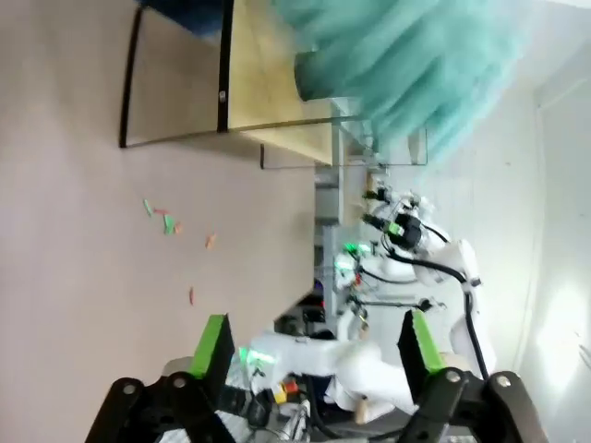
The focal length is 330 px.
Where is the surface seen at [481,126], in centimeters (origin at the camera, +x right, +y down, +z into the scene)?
(196.9, -105.4, 305.6)

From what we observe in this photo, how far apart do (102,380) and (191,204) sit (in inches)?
11.70

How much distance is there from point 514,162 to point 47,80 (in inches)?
147.19

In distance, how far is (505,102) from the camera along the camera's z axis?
293.2cm

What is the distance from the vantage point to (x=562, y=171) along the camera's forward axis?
241.9 cm

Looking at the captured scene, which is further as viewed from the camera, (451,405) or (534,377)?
(534,377)

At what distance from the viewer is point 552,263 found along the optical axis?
2.624m

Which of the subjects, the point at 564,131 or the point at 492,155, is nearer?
the point at 564,131

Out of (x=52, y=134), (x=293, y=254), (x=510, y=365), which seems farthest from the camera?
(x=510, y=365)

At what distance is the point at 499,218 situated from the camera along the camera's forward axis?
302.7 cm

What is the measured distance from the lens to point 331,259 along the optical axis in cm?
203.1

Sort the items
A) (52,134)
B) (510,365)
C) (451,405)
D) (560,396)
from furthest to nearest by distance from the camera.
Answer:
(510,365), (560,396), (52,134), (451,405)

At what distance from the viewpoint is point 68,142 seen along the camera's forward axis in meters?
0.296

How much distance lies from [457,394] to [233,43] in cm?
34.6

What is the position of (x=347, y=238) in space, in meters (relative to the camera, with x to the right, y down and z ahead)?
(0.371, 0.086, 2.353)

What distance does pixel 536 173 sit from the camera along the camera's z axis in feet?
9.315

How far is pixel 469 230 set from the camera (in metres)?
3.154

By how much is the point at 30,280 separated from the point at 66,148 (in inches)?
5.67

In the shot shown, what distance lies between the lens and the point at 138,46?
373 mm

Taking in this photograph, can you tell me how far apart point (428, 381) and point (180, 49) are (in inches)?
21.01

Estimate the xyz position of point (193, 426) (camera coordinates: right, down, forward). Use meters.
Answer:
(-0.027, 0.054, 0.076)

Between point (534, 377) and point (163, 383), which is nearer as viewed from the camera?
point (163, 383)

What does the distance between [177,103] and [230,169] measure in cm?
18.2
